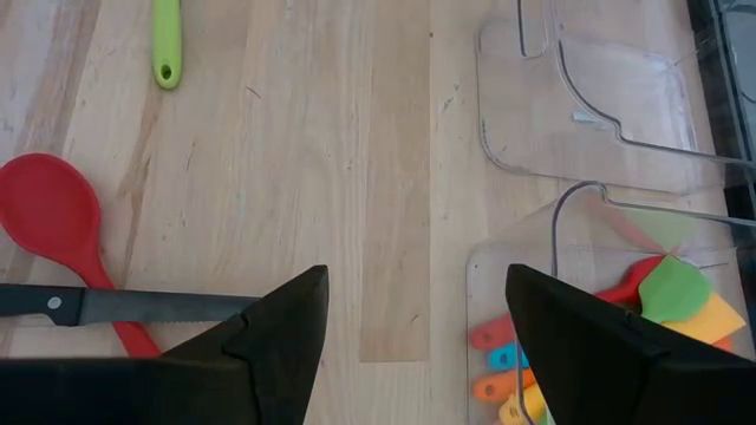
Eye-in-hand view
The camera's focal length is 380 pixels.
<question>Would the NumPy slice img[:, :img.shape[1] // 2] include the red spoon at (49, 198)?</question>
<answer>yes</answer>
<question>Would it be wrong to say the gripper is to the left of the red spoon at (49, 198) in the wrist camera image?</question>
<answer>yes</answer>
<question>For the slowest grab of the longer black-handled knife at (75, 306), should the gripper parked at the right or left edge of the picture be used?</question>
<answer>right</answer>
